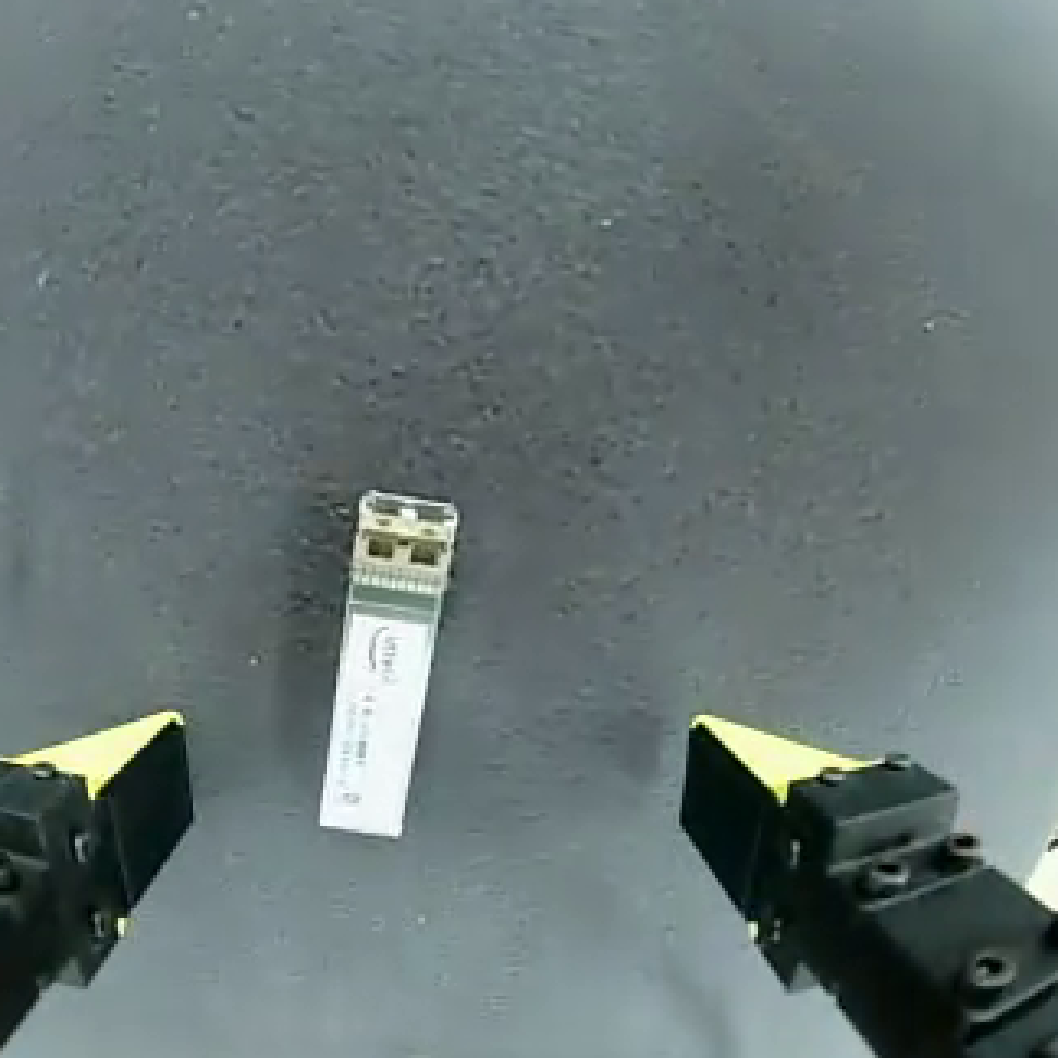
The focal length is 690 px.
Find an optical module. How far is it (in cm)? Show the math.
Location: (393, 667)
Opposite edges: (340, 659), (430, 672)
Span in pixels = sqrt((430 - 340)**2 + (672 - 659)**2) = 91 px
Real span ~ 1.3 cm
Distance from the camera = focal length * real span / span in pixels = 690 * 1.3 / 91 = 9.9 cm
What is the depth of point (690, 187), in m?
0.103
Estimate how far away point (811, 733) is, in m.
0.112
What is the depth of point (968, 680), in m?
0.113
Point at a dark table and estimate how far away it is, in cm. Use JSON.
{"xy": [341, 70], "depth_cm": 10.0}
